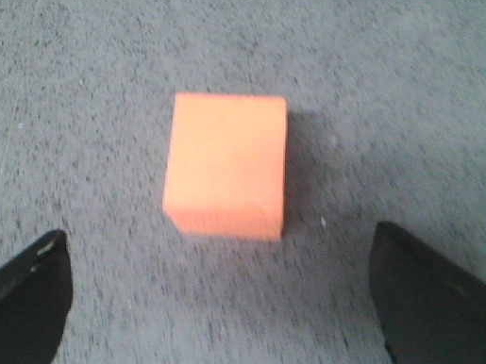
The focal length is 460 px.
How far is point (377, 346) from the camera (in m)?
0.252
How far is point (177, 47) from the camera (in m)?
0.336
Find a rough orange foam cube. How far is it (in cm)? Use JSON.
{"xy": [225, 178], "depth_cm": 23.3}
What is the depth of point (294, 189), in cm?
28.9
